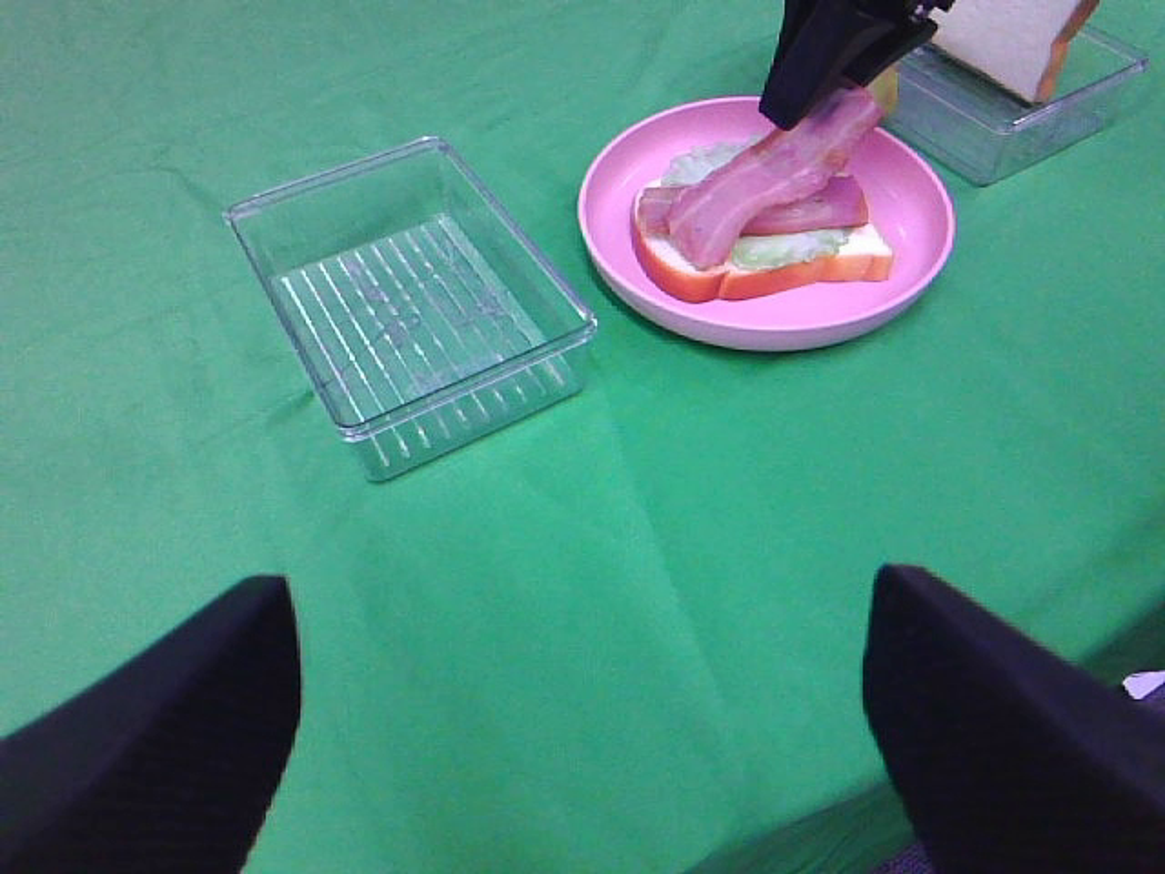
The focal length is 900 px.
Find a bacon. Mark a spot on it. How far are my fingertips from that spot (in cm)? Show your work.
Where the fingertips would meet: at (578, 633), depth ~ 12.1 cm
Bacon: at (790, 164), depth ~ 48.6 cm
Forward = object depth - fingertip depth = 48.6 - 12.1 = 36.5 cm
Right of the fingertips ~ 11.4 cm
Down from the fingertips ~ -15.7 cm
Distance = sqrt(forward**2 + right**2 + down**2) = sqrt(36.5**2 + 11.4**2 + (-15.7)**2) = 41.3 cm
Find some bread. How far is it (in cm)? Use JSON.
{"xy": [1013, 40], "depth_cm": 61.3}
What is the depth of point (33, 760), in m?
0.075
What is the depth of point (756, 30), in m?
0.703
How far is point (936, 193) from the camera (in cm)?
52.0
